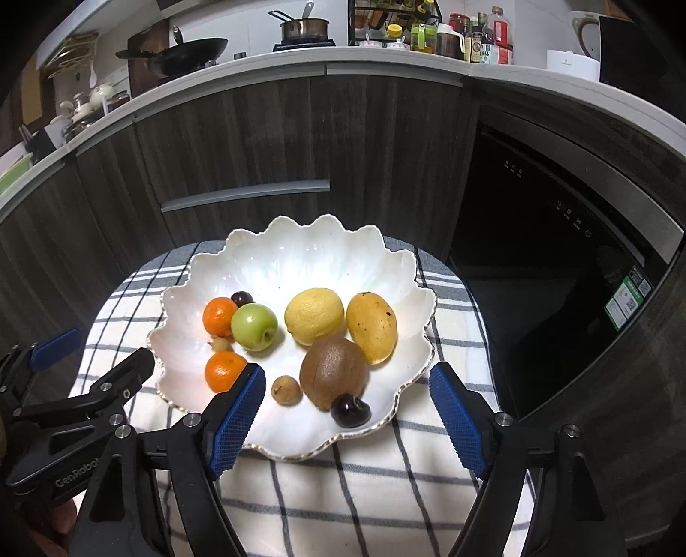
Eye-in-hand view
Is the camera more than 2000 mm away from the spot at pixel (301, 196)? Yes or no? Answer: No.
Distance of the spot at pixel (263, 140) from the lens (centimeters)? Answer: Maybe 60.8 cm.
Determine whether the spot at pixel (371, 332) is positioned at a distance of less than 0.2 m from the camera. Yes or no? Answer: No.
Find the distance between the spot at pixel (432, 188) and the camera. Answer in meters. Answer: It's roughly 0.733 m from the lens.
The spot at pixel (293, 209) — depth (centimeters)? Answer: The spot at pixel (293, 209) sits about 77.4 cm away.
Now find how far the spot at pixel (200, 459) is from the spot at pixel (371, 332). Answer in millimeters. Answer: About 197 mm, straight-line.
